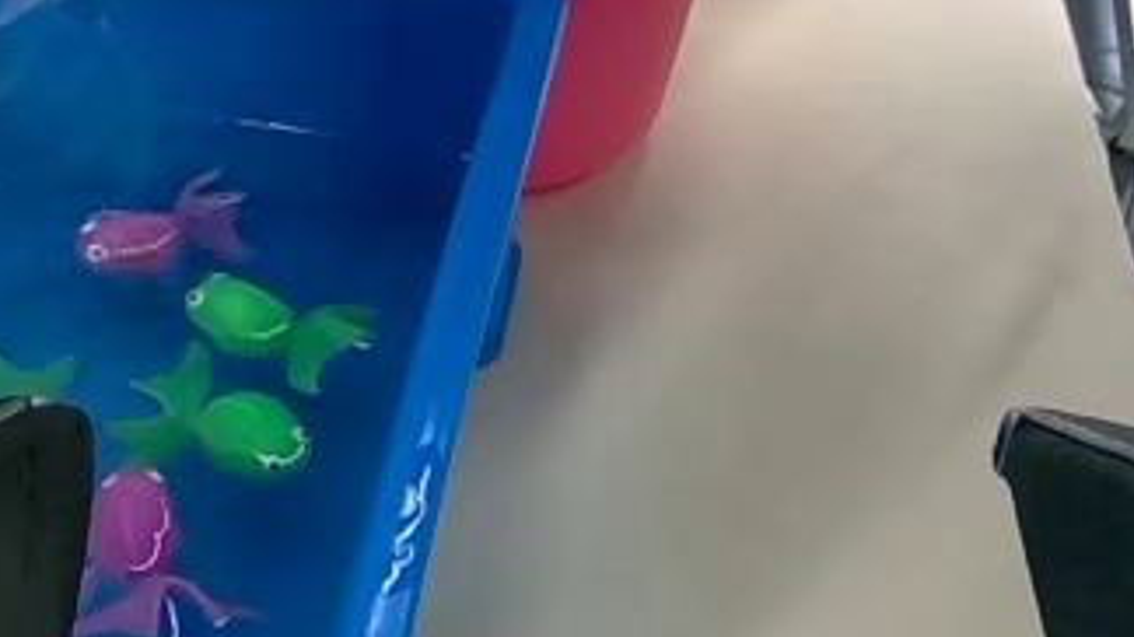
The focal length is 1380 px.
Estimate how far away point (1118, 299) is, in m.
0.328
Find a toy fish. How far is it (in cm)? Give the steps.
Location: (250, 323)
Edges: (189, 316), (346, 353)
Size in pixels = sqrt((346 - 189)**2 + (353 - 316)**2) = 161 px
Real size ~ 3.0 cm
Depth = focal length * real size / size in pixels = 1380 * 3.0 / 161 = 25.7 cm
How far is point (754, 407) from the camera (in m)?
0.292
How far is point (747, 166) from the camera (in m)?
0.345
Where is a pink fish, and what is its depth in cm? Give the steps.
Location: (124, 243)
Edges: (80, 243), (235, 214)
Size in pixels = sqrt((235 - 80)**2 + (243 - 214)**2) = 158 px
Real size ~ 3.1 cm
Depth = focal length * real size / size in pixels = 1380 * 3.1 / 158 = 27.1 cm
